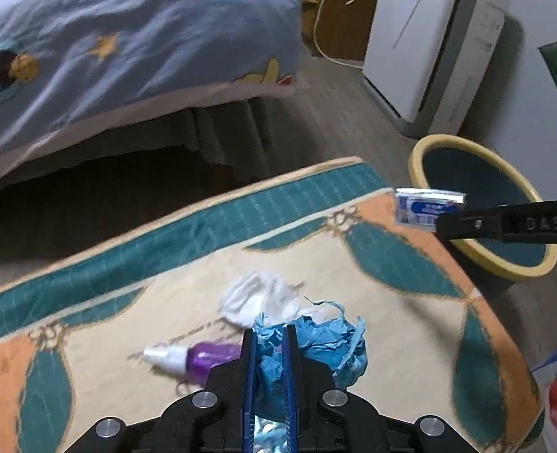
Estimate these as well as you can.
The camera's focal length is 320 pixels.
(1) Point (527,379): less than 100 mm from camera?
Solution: No
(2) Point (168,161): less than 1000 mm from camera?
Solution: Yes
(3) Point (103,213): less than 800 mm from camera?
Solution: Yes
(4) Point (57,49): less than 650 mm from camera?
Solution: Yes
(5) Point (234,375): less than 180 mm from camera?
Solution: Yes
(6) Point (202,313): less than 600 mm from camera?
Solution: Yes
